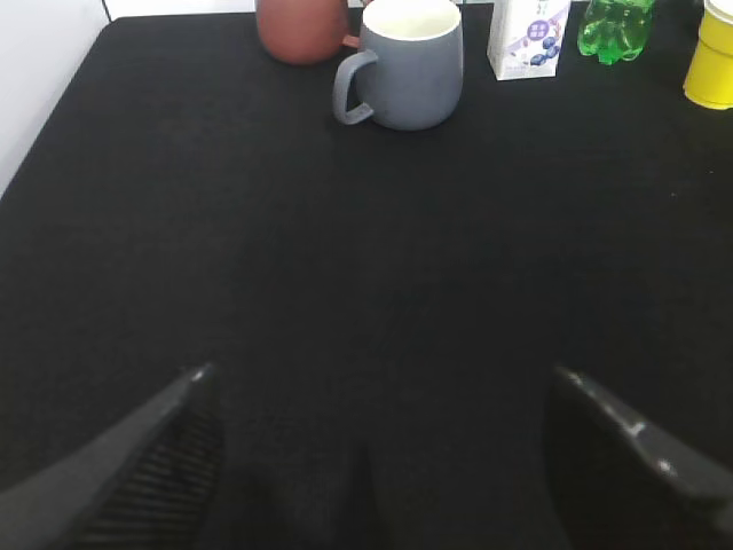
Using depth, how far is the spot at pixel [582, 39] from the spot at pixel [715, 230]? 9.6 inches
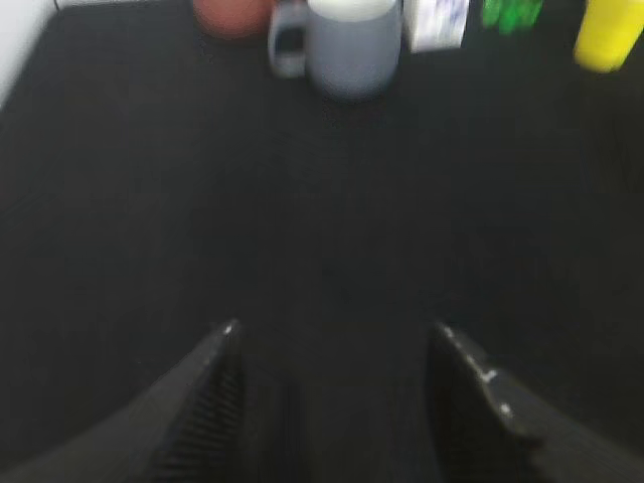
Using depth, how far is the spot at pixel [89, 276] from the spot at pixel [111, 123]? 6.6 inches
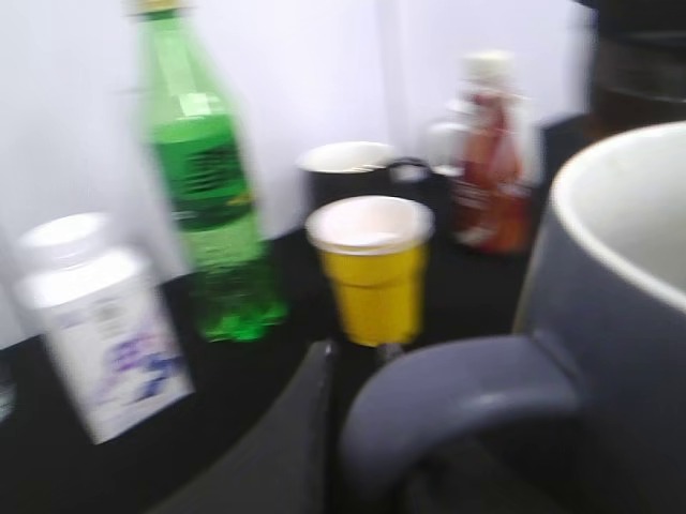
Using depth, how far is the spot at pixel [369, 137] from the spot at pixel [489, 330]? 11.3 inches
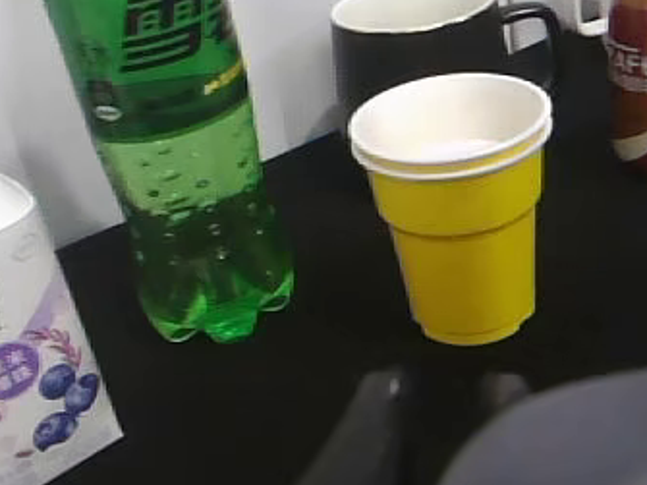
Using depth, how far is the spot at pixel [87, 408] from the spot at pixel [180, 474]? 1.5 inches
